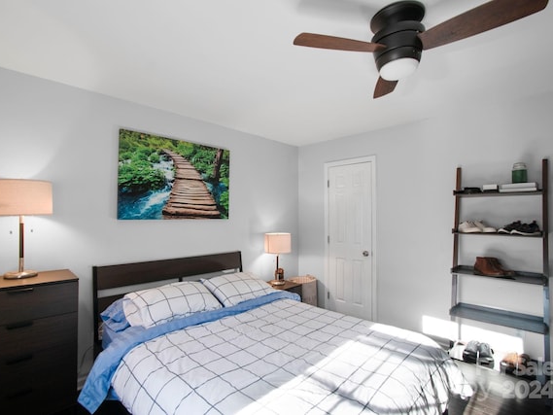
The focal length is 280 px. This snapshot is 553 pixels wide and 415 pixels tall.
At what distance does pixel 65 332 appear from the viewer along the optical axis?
6.36 feet

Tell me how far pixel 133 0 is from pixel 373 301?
146 inches

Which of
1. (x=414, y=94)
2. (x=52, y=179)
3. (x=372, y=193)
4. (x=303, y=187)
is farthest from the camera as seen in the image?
(x=303, y=187)

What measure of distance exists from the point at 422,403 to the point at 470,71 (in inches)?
90.3

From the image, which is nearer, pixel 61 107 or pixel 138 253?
pixel 61 107

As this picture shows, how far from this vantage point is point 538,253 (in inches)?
103

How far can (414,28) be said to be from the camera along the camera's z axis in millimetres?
1510

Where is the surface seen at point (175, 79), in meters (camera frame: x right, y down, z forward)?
(-0.81, -1.03, 2.25)

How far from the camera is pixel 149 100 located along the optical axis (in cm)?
265

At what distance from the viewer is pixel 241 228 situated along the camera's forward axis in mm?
3606

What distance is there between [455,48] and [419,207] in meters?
1.82

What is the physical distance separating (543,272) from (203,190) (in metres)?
3.23

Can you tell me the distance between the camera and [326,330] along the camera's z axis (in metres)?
2.10

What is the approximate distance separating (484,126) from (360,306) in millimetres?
2470

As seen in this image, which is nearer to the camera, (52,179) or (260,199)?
(52,179)

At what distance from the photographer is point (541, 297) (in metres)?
2.62

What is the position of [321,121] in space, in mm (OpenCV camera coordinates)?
(510, -999, 3307)

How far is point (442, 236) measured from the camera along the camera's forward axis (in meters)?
3.17

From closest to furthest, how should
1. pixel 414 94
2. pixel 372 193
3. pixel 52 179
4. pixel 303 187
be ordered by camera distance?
pixel 52 179, pixel 414 94, pixel 372 193, pixel 303 187

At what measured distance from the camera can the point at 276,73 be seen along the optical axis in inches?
86.4

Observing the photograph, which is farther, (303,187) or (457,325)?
(303,187)

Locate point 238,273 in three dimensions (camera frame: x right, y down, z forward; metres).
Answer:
(-0.41, 0.70, 2.99)

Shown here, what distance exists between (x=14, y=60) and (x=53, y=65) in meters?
0.25
